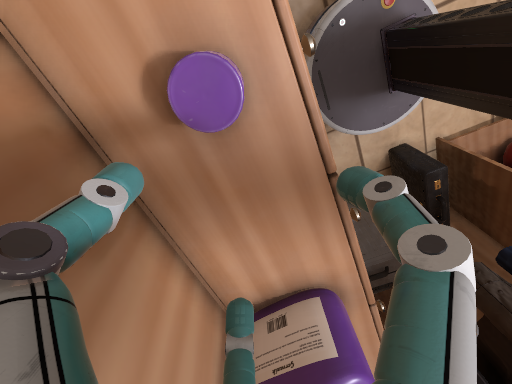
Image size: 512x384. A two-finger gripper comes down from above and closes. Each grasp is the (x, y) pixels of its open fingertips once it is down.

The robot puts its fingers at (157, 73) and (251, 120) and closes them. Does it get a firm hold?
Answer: Yes

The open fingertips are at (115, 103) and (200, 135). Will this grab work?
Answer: No

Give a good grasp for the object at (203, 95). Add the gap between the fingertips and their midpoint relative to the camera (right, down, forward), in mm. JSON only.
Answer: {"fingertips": [[171, 52], [245, 122]], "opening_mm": 79, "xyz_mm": [-38, -86, 210]}

